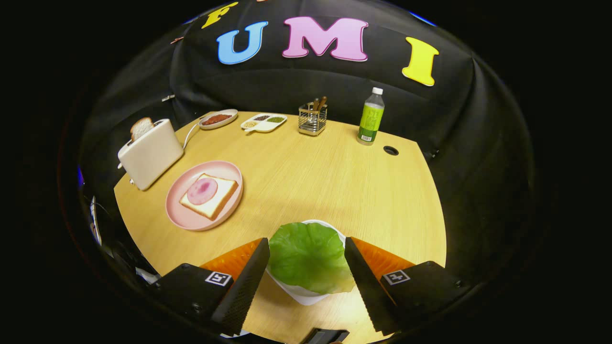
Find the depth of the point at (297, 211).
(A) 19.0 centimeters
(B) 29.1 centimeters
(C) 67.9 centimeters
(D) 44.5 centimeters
B
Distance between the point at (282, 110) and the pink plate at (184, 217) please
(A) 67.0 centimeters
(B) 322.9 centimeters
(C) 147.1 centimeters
A
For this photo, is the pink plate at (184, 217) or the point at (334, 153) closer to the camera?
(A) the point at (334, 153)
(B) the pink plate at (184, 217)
B
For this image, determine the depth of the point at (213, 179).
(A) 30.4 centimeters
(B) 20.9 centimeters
A
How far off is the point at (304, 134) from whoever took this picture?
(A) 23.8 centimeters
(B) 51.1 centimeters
B
